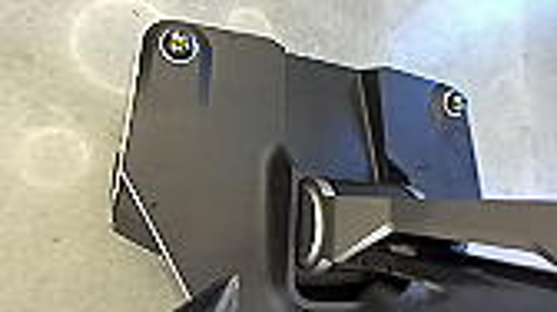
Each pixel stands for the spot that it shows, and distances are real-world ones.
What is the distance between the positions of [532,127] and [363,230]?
1.270 meters

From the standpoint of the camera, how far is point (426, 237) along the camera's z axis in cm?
32.2

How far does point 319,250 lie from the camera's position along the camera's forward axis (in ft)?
1.190

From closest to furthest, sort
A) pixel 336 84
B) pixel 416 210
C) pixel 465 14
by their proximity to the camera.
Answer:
pixel 416 210 < pixel 336 84 < pixel 465 14

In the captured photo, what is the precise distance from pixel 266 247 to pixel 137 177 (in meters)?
0.193

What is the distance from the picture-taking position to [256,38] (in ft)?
1.629

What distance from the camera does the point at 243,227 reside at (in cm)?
40.9

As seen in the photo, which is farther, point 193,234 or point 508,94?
point 508,94

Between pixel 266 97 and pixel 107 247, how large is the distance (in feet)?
1.629

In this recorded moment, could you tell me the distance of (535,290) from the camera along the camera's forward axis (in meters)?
0.209

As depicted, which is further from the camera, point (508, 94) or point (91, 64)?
point (508, 94)

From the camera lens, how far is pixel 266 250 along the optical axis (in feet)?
1.334

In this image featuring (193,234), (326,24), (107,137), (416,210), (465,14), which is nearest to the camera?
(416,210)

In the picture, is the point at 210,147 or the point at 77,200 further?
the point at 77,200

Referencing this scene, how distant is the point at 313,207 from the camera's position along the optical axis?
37.6cm

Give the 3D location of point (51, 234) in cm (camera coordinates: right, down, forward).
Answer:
(-47.8, 16.4, 63.2)

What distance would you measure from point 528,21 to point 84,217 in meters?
1.734

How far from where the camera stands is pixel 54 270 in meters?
0.627

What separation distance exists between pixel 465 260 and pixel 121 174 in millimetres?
404

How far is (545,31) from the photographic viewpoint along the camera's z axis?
1.294 m

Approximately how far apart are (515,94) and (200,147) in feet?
4.267

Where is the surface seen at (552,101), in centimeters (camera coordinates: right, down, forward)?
(114.5, -23.0, 125.6)

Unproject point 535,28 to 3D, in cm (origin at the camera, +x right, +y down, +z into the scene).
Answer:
(108.5, -54.0, 126.7)
